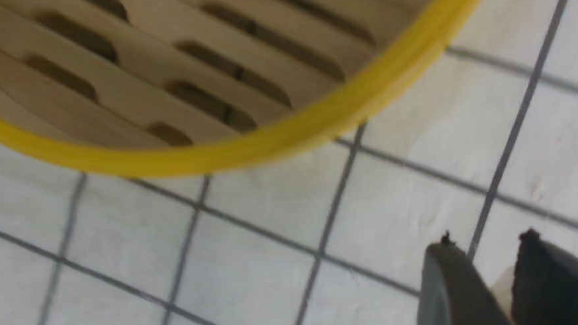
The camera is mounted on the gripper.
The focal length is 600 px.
Is pixel (x=77, y=124) at a shallower depth than pixel (x=182, y=201)? (Y/N) Answer: Y.
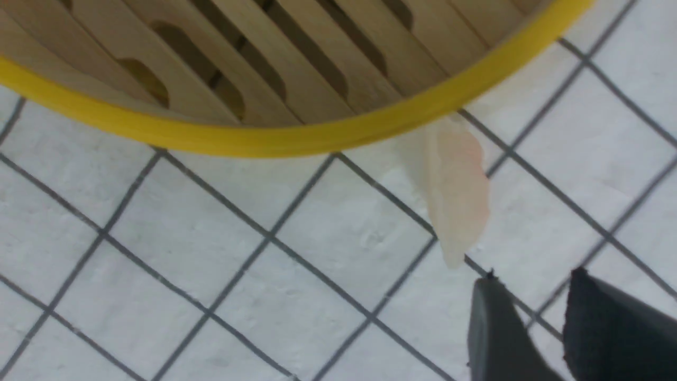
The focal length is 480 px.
Is pixel (x=584, y=355) at a shallower depth than pixel (x=218, y=66)? (Y/N) Answer: Y.
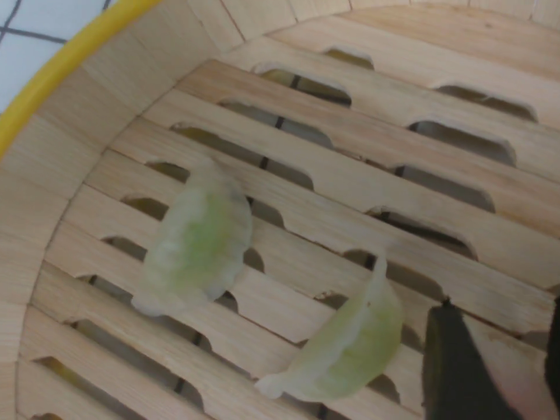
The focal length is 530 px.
Is pixel (x=422, y=314) at a shallower depth than pixel (x=124, y=227)? (Y/N) Answer: Y.
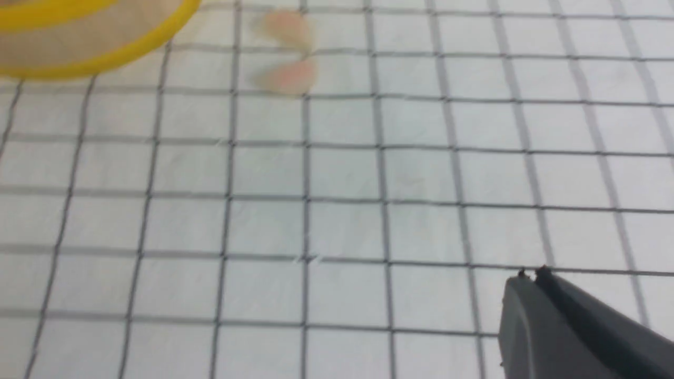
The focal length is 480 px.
Is pixel (x=562, y=303) at a shallower depth than pixel (x=510, y=248)? (Y/N) Answer: Y.
